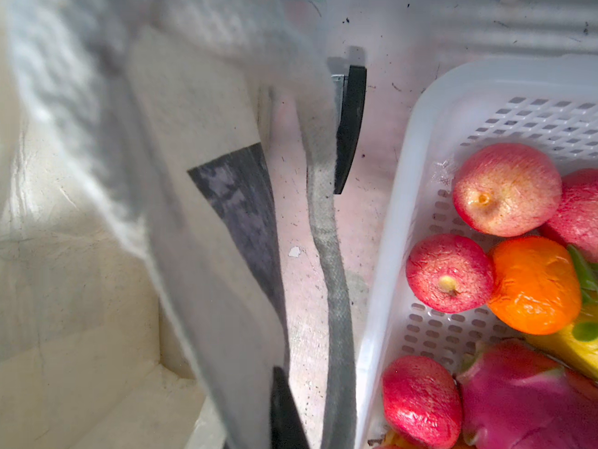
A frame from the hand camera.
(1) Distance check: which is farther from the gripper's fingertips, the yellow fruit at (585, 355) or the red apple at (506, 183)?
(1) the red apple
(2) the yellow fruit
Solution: 2
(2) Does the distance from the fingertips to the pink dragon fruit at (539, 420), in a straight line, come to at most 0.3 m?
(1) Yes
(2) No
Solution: 1
